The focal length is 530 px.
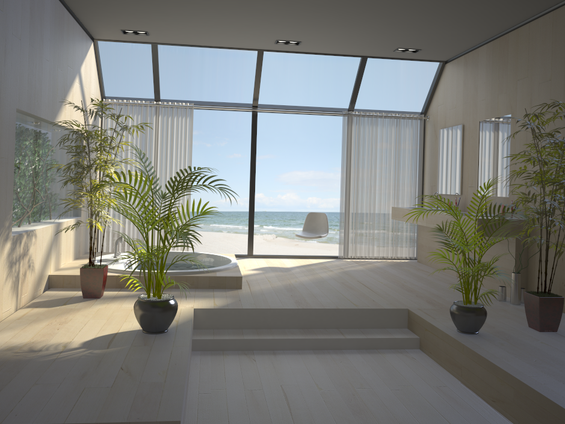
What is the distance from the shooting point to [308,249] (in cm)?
1790

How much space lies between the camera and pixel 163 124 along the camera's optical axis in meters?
7.11

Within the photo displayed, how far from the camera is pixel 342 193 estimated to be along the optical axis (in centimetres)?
750

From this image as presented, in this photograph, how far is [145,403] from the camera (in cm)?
255

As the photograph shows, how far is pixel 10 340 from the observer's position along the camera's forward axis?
3426mm

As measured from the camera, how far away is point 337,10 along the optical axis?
5.09 metres

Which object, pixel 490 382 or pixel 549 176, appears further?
pixel 549 176

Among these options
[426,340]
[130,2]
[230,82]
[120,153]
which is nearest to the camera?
[426,340]

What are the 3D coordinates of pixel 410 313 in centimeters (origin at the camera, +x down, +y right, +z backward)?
(87, 109, -463)

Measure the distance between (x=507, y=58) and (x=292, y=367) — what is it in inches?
156

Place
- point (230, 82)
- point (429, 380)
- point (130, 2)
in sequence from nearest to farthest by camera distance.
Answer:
point (429, 380) < point (130, 2) < point (230, 82)

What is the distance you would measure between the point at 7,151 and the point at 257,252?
46.5 ft

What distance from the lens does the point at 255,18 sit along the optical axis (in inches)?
213

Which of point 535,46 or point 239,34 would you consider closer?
point 535,46

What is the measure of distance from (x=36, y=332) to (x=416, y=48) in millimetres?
5150

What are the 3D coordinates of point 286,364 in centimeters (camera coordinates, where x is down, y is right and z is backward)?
(110, 3, -395)

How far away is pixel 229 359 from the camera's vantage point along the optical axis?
4.00 meters

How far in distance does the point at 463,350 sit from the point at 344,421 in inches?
43.8

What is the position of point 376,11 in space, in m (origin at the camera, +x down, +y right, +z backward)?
(-1.95, 0.91, -5.07)

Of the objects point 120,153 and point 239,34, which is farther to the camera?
point 120,153

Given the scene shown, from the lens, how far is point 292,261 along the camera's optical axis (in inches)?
287

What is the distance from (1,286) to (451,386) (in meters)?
3.23

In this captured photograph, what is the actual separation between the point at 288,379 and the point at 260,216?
14205mm
